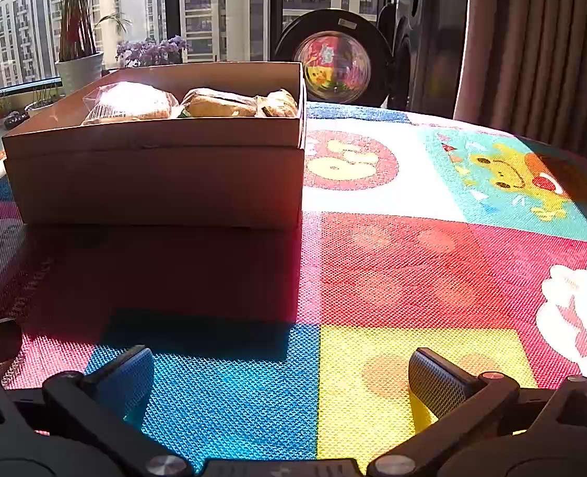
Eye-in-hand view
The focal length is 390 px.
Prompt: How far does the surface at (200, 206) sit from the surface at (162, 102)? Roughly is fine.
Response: 9 centimeters.

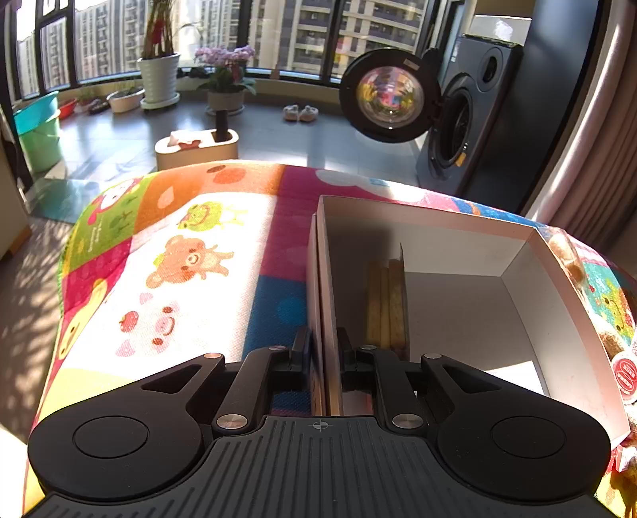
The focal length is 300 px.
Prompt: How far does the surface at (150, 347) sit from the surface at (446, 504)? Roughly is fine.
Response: 18 centimeters.

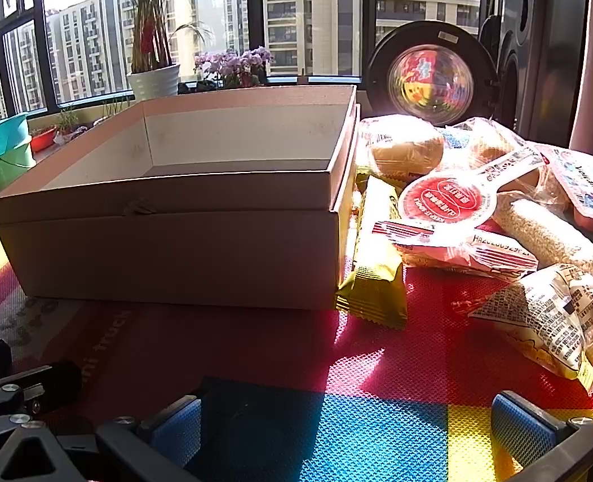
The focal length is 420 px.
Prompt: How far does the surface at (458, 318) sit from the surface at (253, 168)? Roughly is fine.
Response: 22 centimeters.

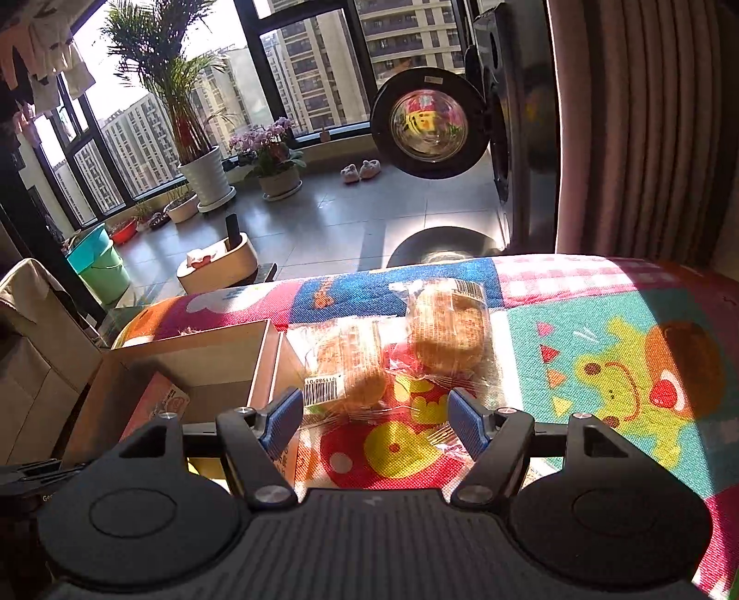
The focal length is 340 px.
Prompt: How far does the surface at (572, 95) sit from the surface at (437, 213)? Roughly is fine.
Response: 120 centimeters.

